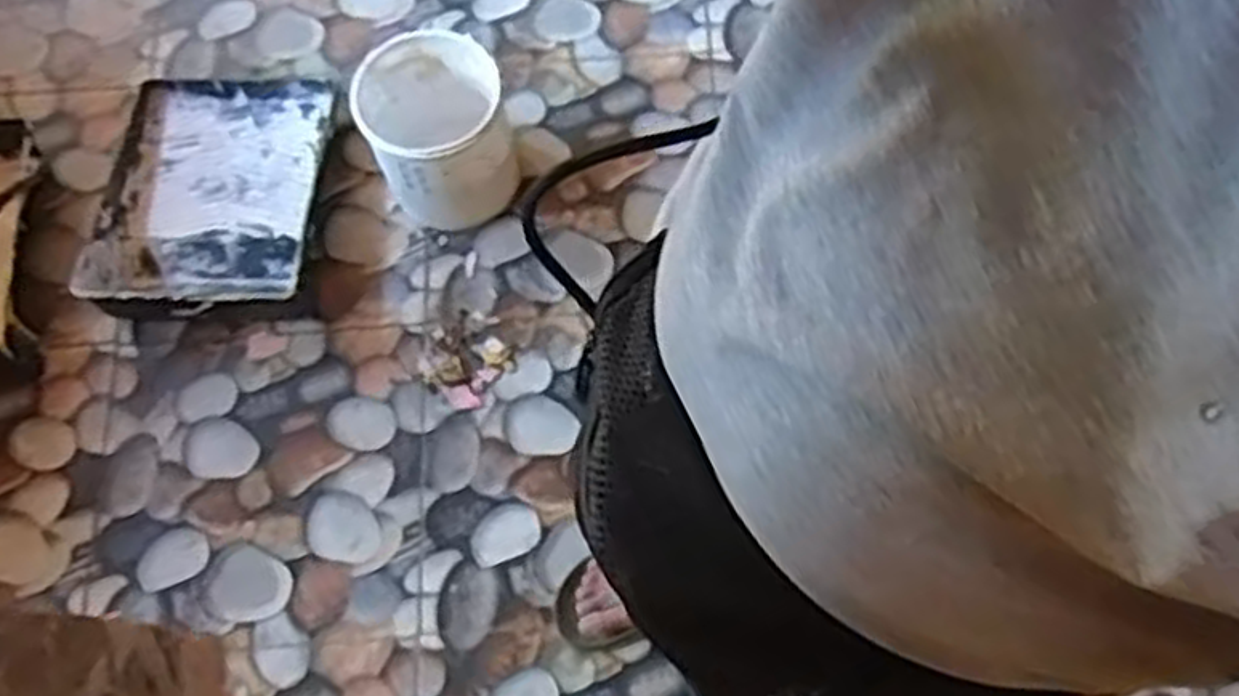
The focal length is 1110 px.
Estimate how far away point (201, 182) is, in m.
1.471
